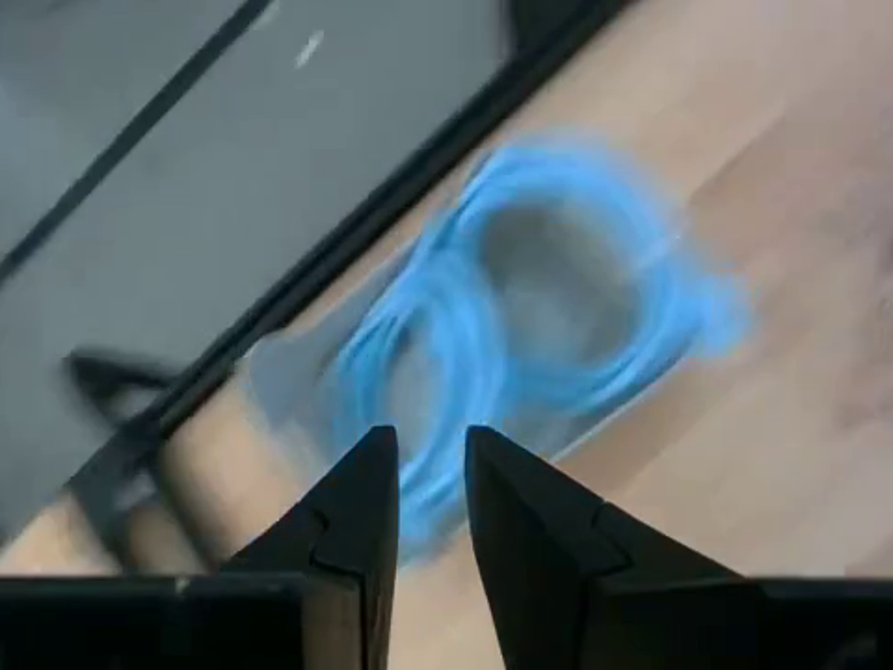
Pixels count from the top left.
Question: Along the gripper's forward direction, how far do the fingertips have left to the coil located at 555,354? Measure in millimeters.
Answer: 228 millimeters in the pointing direction.

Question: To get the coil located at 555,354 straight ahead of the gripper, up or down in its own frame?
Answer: Move the gripper down.

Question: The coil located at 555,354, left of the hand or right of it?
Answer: Right!

